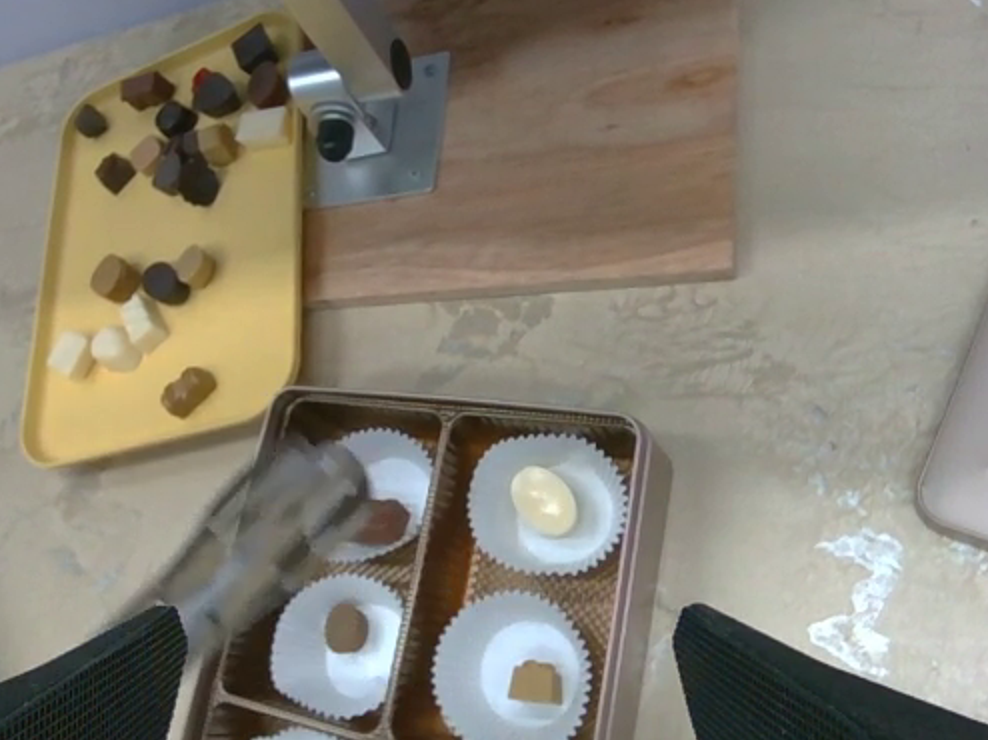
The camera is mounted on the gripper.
### How far to the side of the end effector does the metal stand located at [367, 91] lie? Answer in millimetres. Roughly is fine. Write numbers in words.
thirty-five millimetres left

### Is the wooden board located at [585, 197] left or right of the robot hand?
right

### How far in the gripper's pointing direction does the metal stand located at [367, 91] lie beyond the fingertips? Answer in millimetres. Roughly is fine. Write numbers in words.
three hundred ninety-three millimetres

### How far away along the pointing direction is the wooden board located at [585, 197] from the gripper fingertips? Answer in millimetres. Roughly is fine. Write numbers in words.
three hundred forty millimetres

